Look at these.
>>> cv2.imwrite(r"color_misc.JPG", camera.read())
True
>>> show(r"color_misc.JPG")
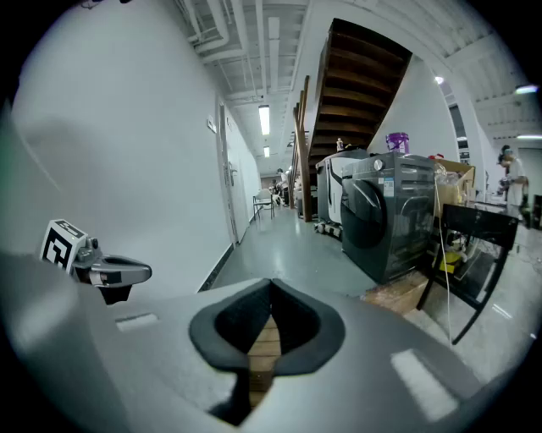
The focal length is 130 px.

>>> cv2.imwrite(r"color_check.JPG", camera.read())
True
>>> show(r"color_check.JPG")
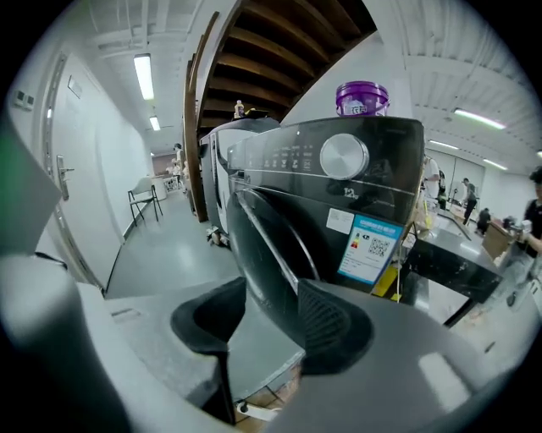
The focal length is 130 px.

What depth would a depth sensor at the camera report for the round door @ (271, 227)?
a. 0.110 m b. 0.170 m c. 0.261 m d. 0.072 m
c
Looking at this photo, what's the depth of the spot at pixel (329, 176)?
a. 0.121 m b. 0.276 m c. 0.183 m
c
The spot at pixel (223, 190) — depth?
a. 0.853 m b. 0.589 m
a
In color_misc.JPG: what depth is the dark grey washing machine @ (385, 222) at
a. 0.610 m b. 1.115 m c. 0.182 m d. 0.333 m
a
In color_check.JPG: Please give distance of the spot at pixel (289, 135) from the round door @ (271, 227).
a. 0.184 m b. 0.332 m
a
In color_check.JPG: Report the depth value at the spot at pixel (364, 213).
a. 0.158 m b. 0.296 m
a
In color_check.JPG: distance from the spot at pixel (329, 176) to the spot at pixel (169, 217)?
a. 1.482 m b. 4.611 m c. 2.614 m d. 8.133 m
c
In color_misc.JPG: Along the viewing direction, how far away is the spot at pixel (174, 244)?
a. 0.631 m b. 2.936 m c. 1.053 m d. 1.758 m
a
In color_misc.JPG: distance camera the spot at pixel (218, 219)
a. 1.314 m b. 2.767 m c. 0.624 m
a
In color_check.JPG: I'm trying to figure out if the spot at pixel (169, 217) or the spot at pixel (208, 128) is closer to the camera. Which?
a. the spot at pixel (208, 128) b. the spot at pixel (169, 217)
a
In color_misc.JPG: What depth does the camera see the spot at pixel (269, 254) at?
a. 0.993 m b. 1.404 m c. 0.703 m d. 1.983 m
b
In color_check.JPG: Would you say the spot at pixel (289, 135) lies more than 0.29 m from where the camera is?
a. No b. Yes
a
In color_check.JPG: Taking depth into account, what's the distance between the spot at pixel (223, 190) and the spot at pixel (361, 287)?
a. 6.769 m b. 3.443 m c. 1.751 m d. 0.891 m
d
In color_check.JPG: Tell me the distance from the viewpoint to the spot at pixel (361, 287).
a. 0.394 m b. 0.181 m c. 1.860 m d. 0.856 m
b
